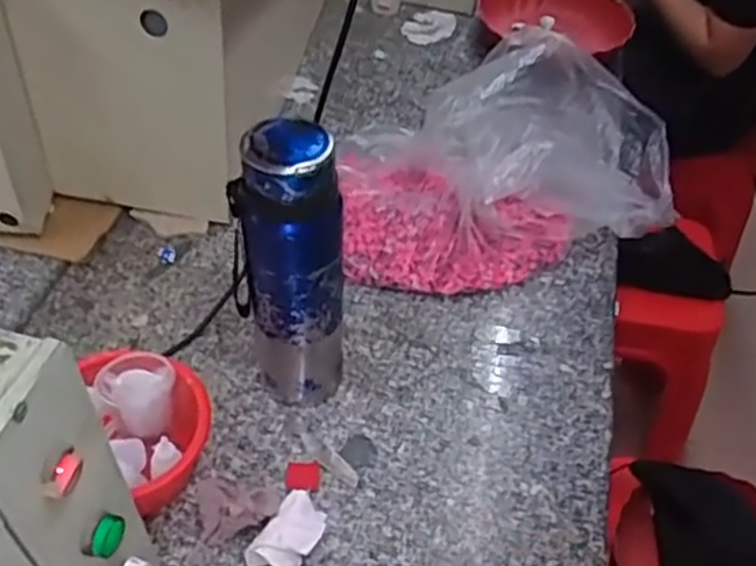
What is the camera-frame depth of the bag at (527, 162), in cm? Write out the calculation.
Opposite edges: (336, 160), (669, 160)
True span parallel to the image plane ≈ 38.8 cm
Span in pixels = 669 - 336 = 333 px
Focal length ≈ 760 px
Distance = focal length × true span / span in pixels = 760 × 38.8 / 333 = 88.6 cm
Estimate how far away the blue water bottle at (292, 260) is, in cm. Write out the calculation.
Opposite edges: (273, 117), (313, 403)
True span parallel to the image plane ≈ 24.5 cm
Span in pixels = √((313 - 273)² + (403 - 117)²) = 289 px
Distance = focal length × true span / span in pixels = 760 × 24.5 / 289 = 64.4 cm
